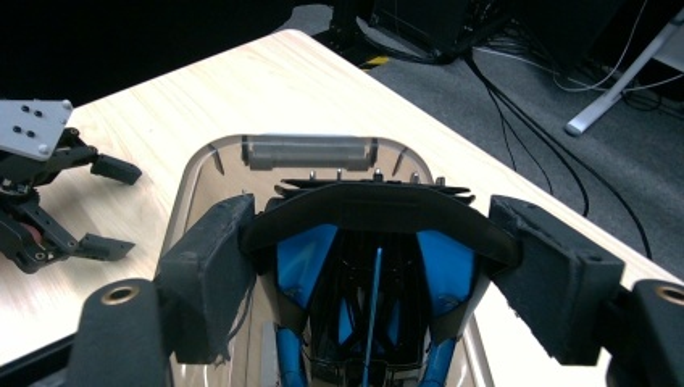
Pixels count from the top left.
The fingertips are 216 mm off the table.
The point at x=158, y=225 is 0 mm above the table.
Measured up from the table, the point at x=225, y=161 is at 116 mm.
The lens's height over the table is 309 mm.
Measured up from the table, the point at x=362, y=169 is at 104 mm.
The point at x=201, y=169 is 125 mm above the table.
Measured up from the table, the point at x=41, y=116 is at 122 mm.
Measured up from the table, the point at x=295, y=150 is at 121 mm.
